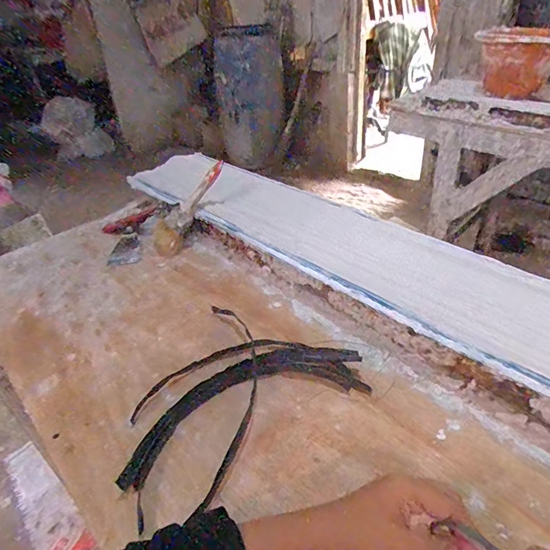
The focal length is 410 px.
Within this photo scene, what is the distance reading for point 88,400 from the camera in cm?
49.7

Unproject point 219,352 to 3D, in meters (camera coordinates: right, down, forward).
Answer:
(-0.074, 0.104, 0.544)

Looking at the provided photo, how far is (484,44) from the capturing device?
1.172 meters

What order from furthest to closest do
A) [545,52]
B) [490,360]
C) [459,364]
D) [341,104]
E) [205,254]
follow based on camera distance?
[341,104], [545,52], [205,254], [459,364], [490,360]

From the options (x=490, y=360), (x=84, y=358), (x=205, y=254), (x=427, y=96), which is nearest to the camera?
(x=490, y=360)

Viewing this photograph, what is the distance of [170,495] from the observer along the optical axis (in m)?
0.393

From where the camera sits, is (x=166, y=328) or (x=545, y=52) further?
(x=545, y=52)

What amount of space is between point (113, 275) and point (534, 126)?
1.195m

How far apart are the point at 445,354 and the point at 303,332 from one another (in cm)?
18.5

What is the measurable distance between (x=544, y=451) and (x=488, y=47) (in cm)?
117.3

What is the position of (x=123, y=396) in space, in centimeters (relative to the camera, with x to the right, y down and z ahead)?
(-18.4, 14.8, 49.6)

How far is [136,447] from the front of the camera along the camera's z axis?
0.430 m

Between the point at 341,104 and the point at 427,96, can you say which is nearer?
the point at 427,96

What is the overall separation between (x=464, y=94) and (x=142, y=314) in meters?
1.183

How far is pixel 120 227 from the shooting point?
2.710 feet

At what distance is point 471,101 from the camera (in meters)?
1.255

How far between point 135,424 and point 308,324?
261mm

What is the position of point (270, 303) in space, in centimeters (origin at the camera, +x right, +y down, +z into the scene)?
(-0.6, 4.3, 62.6)

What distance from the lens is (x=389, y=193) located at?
9.009 feet

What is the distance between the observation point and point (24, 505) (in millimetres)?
1182

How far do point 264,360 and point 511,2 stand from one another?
1947mm

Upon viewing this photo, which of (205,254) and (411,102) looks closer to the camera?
(205,254)

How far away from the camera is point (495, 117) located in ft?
4.022
